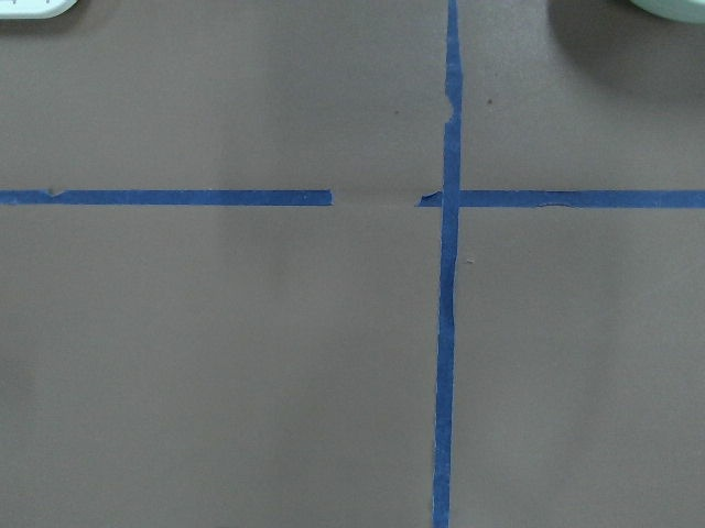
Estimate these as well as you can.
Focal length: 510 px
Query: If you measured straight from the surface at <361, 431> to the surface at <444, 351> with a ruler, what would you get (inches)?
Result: It comes to 2.8 inches.
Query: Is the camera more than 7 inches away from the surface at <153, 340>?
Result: yes
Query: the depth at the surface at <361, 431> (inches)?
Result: 12.2 inches, roughly.
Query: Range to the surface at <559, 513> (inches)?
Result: Roughly 11.4 inches.
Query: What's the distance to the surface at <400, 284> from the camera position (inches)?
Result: It's about 12.1 inches away.
